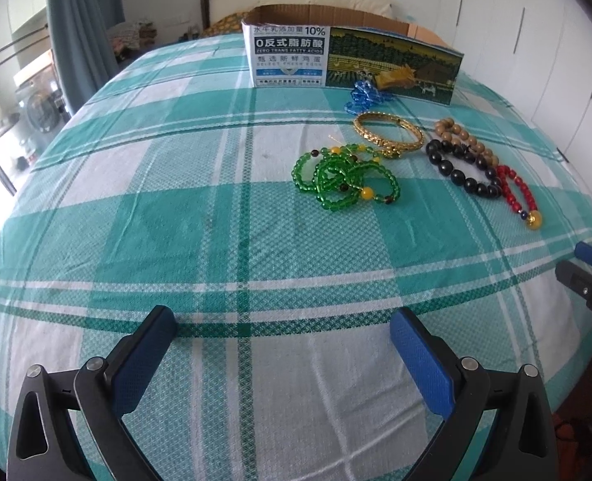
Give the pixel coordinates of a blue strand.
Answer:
(365,96)

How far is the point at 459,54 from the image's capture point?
207 mm

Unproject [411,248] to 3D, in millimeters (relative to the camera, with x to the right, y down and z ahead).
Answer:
(67, 5, 137)

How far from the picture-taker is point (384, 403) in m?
0.090

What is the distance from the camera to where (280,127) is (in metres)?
0.203

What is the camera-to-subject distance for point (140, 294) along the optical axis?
11.2cm

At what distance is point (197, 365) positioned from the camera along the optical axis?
0.096m

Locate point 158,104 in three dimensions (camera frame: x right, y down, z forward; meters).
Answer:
(-0.161, -0.161, 0.238)

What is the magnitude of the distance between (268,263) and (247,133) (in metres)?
0.125

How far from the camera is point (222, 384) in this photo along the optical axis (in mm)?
92

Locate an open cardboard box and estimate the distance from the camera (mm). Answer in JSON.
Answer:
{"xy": [350, 55], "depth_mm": 227}

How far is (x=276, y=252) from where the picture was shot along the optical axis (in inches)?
5.17

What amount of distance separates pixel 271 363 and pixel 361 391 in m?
0.041

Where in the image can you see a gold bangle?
(387, 135)

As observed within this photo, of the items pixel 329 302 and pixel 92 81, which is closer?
pixel 329 302

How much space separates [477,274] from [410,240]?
52 mm

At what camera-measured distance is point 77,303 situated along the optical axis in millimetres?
103

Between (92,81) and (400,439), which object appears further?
(92,81)

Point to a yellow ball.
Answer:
[535,220]

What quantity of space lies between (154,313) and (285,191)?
10.4 centimetres

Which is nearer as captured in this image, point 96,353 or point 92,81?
point 96,353
